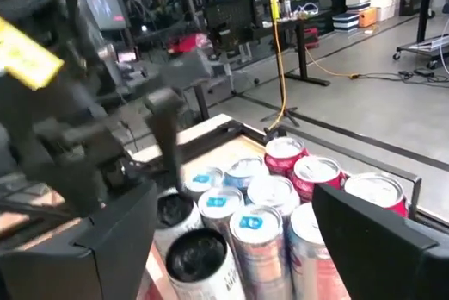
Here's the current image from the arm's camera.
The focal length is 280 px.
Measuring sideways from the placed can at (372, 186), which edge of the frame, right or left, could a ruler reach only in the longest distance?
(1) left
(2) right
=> 1
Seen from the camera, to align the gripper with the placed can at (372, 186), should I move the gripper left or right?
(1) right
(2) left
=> 1
